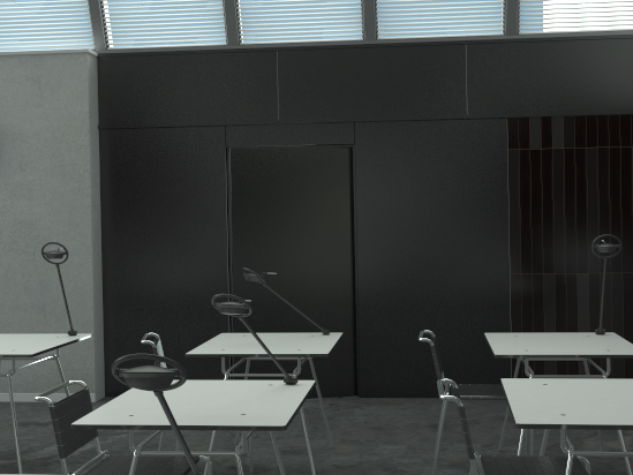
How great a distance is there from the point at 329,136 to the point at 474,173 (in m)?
1.07

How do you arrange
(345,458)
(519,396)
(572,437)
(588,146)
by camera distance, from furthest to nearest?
1. (588,146)
2. (572,437)
3. (345,458)
4. (519,396)

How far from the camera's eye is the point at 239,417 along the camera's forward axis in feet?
11.0

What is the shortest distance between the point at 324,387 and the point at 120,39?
294cm

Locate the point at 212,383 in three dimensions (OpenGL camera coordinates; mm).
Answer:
(-412, -579, -4063)

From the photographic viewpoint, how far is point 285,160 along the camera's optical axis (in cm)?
727

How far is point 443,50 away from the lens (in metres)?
7.23

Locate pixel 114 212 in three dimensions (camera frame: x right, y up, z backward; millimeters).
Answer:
(-1485, 183, -7508)

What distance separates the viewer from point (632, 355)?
15.4 feet

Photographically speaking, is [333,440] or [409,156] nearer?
[333,440]

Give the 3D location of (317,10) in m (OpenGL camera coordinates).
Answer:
(0.01, 1.62, -7.29)

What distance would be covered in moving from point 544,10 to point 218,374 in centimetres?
348

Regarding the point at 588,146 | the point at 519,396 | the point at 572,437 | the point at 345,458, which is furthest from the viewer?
the point at 588,146

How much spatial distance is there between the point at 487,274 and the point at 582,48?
1710 mm

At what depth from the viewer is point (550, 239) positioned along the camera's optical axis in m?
7.16

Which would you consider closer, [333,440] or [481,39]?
[333,440]

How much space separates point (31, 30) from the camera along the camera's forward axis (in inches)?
297

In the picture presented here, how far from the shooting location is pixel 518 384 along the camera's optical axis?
12.9 feet

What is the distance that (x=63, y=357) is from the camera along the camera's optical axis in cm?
737

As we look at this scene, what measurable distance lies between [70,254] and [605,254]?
3.78m

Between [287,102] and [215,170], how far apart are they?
72cm

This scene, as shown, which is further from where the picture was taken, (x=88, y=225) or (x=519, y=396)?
(x=88, y=225)

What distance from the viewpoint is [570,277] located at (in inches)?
282
